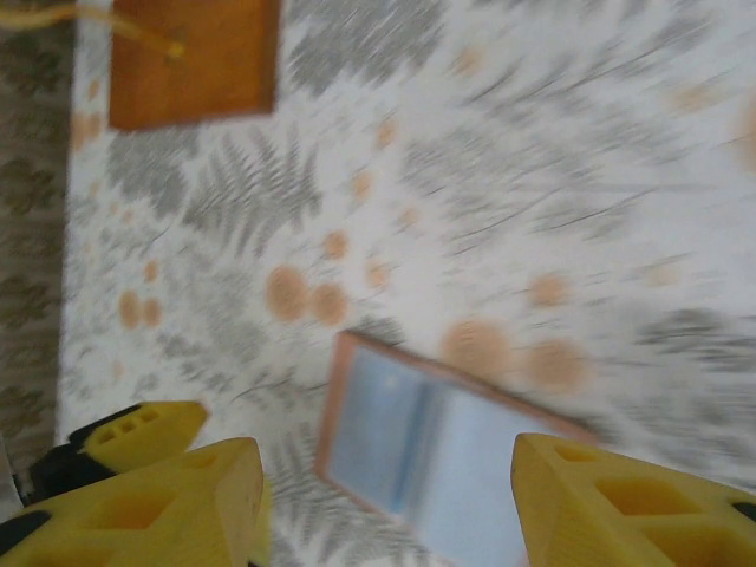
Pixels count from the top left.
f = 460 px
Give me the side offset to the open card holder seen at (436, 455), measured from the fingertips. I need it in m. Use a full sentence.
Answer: Taken left-right from the claw, the open card holder seen at (436, 455) is located 0.030 m to the right.
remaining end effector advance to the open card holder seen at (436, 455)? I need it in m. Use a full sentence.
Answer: The approach-axis offset between the TCP and the open card holder seen at (436, 455) is 0.122 m.
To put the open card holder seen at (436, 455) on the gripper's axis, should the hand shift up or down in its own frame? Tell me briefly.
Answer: It's down in the gripper's frame.
